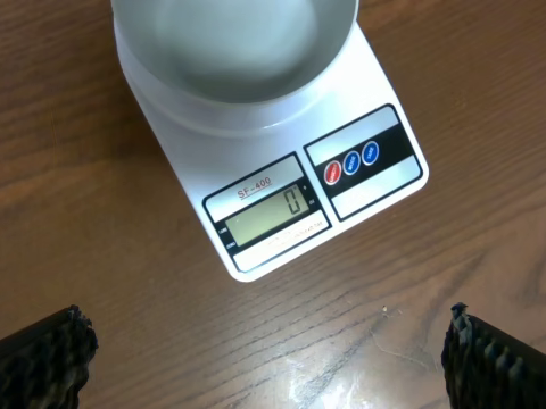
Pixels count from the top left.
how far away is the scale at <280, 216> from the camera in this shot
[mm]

238 mm

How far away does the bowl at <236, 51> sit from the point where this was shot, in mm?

220 mm

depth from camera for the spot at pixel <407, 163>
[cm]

24.9 cm

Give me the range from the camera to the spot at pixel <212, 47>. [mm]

218 mm

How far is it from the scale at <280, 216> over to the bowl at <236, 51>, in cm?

10.4 cm

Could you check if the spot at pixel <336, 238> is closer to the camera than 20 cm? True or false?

False

